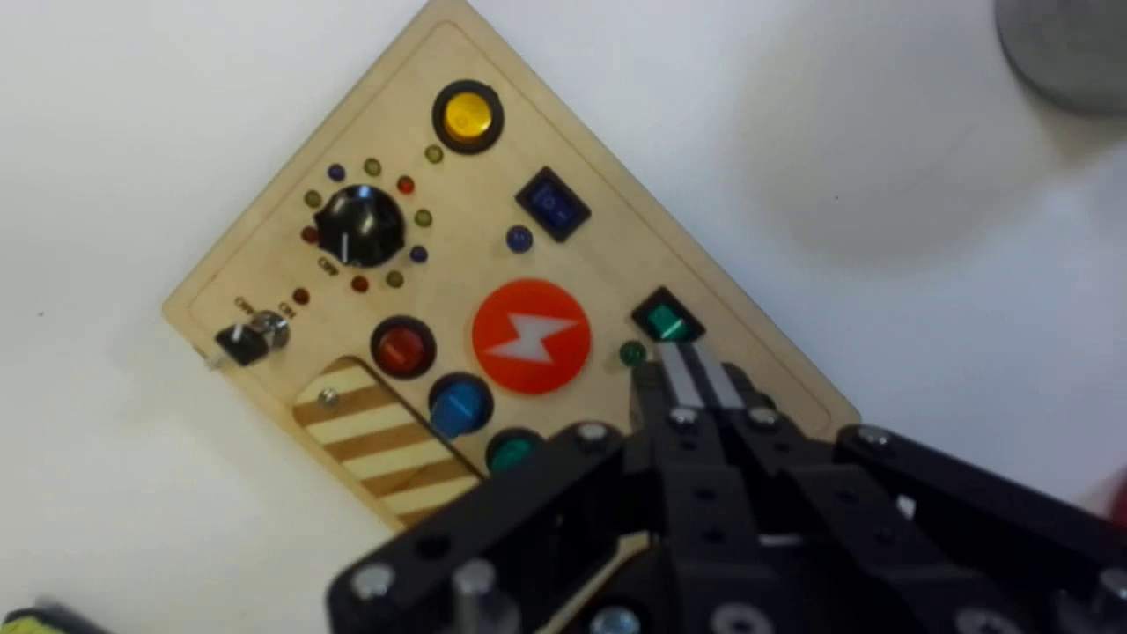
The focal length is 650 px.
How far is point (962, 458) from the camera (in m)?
0.238
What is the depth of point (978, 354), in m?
0.230
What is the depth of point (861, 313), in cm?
23.0
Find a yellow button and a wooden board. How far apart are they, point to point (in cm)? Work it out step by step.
Yellow button: pixel (467, 120), depth ≈ 20.0 cm
Wooden board: pixel (631, 254), depth ≈ 20.7 cm
Difference in the image plane ≈ 6.6 cm
Depth difference = 20.7 - 20.0 = 0.7 cm
Total distance = √(difference in the image plane² + depth difference²) = √(6.6² + 0.7²) = 6.6 cm
